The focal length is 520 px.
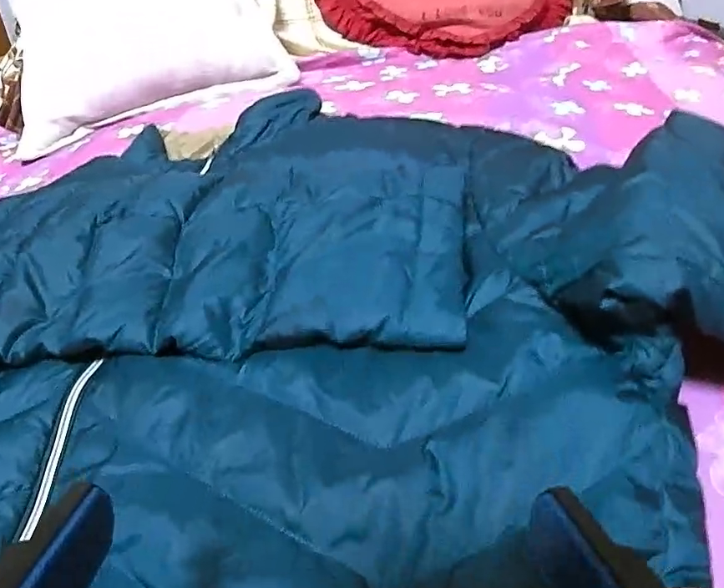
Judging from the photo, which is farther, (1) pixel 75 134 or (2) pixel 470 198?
(1) pixel 75 134

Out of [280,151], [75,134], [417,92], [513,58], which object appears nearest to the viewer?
[280,151]

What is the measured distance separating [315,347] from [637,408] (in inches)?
5.44

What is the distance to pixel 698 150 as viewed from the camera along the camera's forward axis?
0.219m

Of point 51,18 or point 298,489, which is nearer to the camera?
point 298,489

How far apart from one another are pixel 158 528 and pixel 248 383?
0.243ft

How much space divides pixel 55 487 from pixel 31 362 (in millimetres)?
90

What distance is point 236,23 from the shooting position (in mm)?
662

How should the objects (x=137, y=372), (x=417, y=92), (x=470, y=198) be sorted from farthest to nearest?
(x=417, y=92), (x=470, y=198), (x=137, y=372)

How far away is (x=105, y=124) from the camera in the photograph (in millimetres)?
629

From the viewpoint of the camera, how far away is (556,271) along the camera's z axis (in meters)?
0.216

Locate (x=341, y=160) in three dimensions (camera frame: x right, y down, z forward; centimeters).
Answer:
(-1.3, -9.4, 35.3)

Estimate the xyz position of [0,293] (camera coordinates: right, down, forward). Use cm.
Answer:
(-22.0, -0.5, 25.7)

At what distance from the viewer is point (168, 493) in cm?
17.0

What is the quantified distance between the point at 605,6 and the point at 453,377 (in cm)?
85.5

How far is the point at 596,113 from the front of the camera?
18.38 inches

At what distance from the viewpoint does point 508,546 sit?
0.481ft

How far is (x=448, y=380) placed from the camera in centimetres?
20.1

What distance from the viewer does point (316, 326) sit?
220 millimetres

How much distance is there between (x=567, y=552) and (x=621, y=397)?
108mm

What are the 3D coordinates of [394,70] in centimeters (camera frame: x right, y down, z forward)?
(5.4, -34.0, 72.5)

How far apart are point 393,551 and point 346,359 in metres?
0.087
